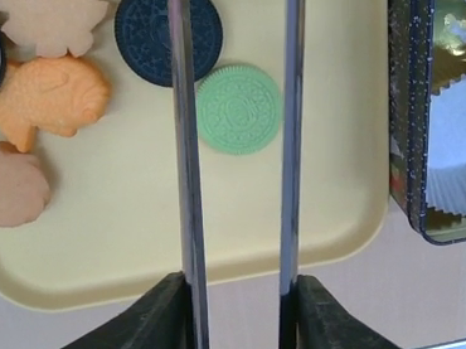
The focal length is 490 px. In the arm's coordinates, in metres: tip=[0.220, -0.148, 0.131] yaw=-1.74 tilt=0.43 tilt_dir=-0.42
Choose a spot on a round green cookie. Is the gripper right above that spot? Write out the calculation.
Round green cookie: at (238, 108)
Going straight down, the gripper lands at: (224, 157)
Offset right in the image ≈ 0.008 m
Offset up in the image ≈ 0.027 m
Image right, in the arm's axes = (cos(yaw), sin(yaw)) = (cos(-1.74), sin(-1.74)) = (-0.168, -0.986)
Image up, in the arm's axes = (-sin(yaw), cos(yaw)) = (0.986, -0.168)
Move = offset right * image right + offset up * image up = 0.008 * (-0.168, -0.986) + 0.027 * (0.986, -0.168) = (0.025, -0.012) m
Goal = tip + move = (0.220, -0.148) + (0.025, -0.012) = (0.245, -0.160) m
Length of the move = sqrt(0.025^2 + (-0.012)^2) = 0.028 m
Lined up (within 0.02 m)? 0.028 >= 0.02, so no
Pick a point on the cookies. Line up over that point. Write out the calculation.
Cookies: at (44, 96)
Going straight down, the gripper lands at: (224, 157)
Offset right in the image ≈ -0.077 m
Offset up in the image ≈ 0.037 m
Image right, in the arm's axes = (cos(yaw), sin(yaw)) = (cos(-1.74), sin(-1.74)) = (-0.168, -0.986)
Image up, in the arm's axes = (-sin(yaw), cos(yaw)) = (0.986, -0.168)
Move = offset right * image right + offset up * image up = -0.077 * (-0.168, -0.986) + 0.037 * (0.986, -0.168) = (0.049, 0.070) m
Goal = tip + move = (0.220, -0.148) + (0.049, 0.070) = (0.269, -0.078) m
Length of the move = sqrt(0.049^2 + 0.070^2) = 0.085 m
Lined up to begin with (within 0.02 m)? 0.085 >= 0.02, so no
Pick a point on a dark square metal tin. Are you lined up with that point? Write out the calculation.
Dark square metal tin: at (409, 83)
Going straight down, the gripper lands at: (224, 157)
Offset right in the image ≈ 0.077 m
Offset up in the image ≈ 0.043 m
Image right, in the arm's axes = (cos(yaw), sin(yaw)) = (cos(-1.74), sin(-1.74)) = (-0.168, -0.986)
Image up, in the arm's axes = (-sin(yaw), cos(yaw)) = (0.986, -0.168)
Move = offset right * image right + offset up * image up = 0.077 * (-0.168, -0.986) + 0.043 * (0.986, -0.168) = (0.029, -0.083) m
Goal = tip + move = (0.220, -0.148) + (0.029, -0.083) = (0.249, -0.231) m
Length of the move = sqrt(0.029^2 + (-0.083)^2) = 0.088 m
Lined up (within 0.02 m)? 0.088 >= 0.02, so no
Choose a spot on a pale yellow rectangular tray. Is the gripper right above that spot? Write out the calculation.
Pale yellow rectangular tray: at (106, 247)
Going straight down, the gripper lands at: (224, 157)
Offset right in the image ≈ -0.068 m
Offset up in the image ≈ -0.050 m
Image right, in the arm's axes = (cos(yaw), sin(yaw)) = (cos(-1.74), sin(-1.74)) = (-0.168, -0.986)
Image up, in the arm's axes = (-sin(yaw), cos(yaw)) = (0.986, -0.168)
Move = offset right * image right + offset up * image up = -0.068 * (-0.168, -0.986) + (-0.050) * (0.986, -0.168) = (-0.038, 0.075) m
Goal = tip + move = (0.220, -0.148) + (-0.038, 0.075) = (0.182, -0.073) m
Length of the move = sqrt((-0.038)^2 + 0.075^2) = 0.084 m
Lined up (within 0.02 m)? 0.084 >= 0.02, so no
